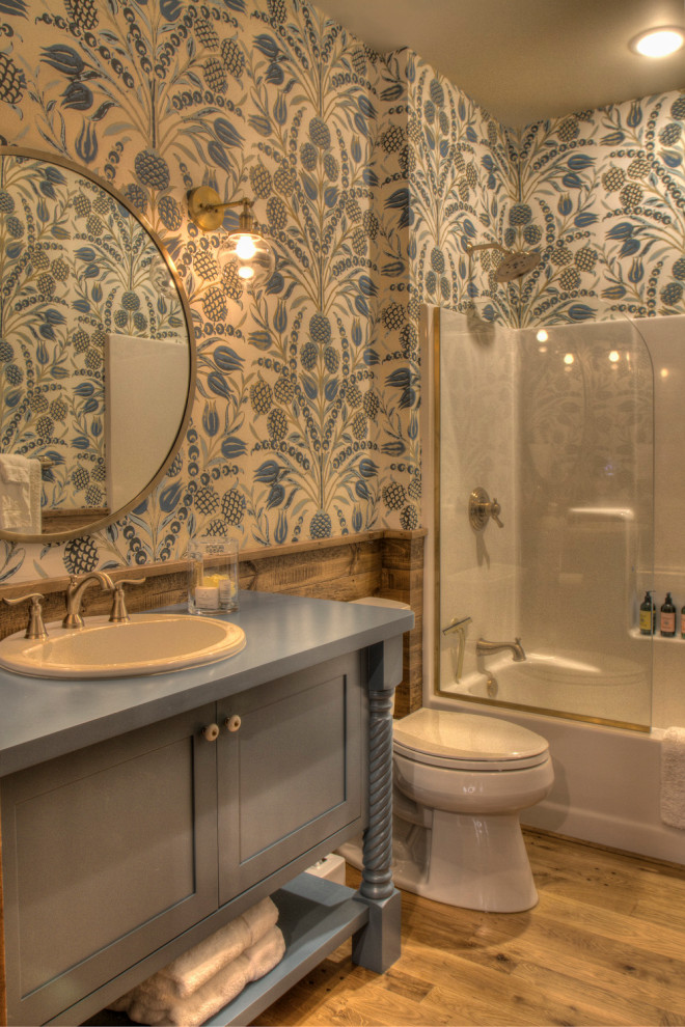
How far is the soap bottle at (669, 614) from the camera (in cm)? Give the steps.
Endpoints: (668, 592), (668, 637)
Actual size ≈ 16.6 cm
Size in the image = 637 − 592 = 45 px
Focal length ≈ 790 px
Distance = focal length × actual size ÷ size in the image = 790 × 16.6 ÷ 45 = 291.4 cm
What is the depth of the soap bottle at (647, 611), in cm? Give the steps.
Endpoints: (647, 591), (647, 636)
Actual size ≈ 14.8 cm
Size in the image = 636 − 591 = 45 px
Distance = focal length × actual size ÷ size in the image = 790 × 14.8 ÷ 45 = 259.8 cm
